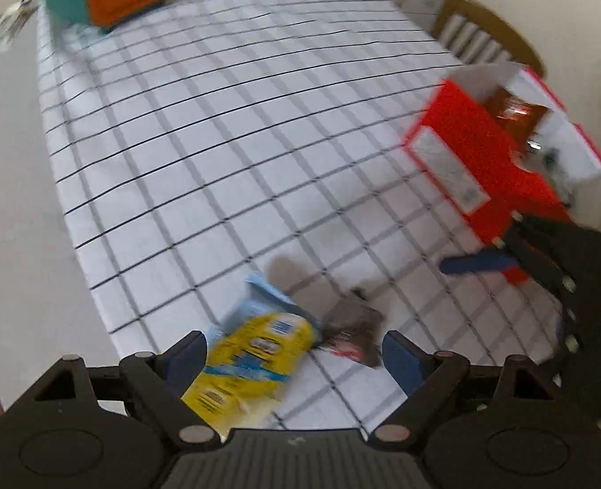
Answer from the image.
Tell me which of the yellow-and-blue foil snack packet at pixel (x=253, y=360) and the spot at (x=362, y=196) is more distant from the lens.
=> The spot at (x=362, y=196).
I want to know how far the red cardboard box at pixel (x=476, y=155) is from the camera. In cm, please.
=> 28.2 centimeters.
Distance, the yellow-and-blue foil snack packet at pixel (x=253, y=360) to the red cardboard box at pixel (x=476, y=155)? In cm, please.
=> 26.9 centimeters.
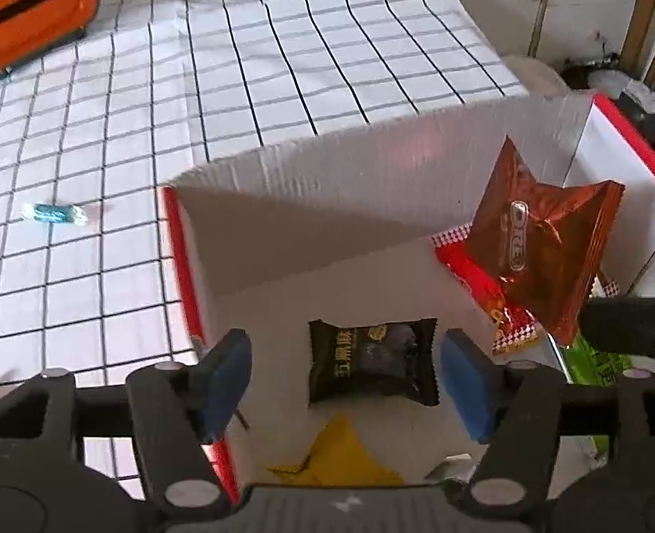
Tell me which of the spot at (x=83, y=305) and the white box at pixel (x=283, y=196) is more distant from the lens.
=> The spot at (x=83, y=305).
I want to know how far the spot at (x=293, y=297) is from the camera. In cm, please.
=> 34.0 centimeters.
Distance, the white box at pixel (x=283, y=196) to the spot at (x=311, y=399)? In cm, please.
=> 11.6 centimeters.
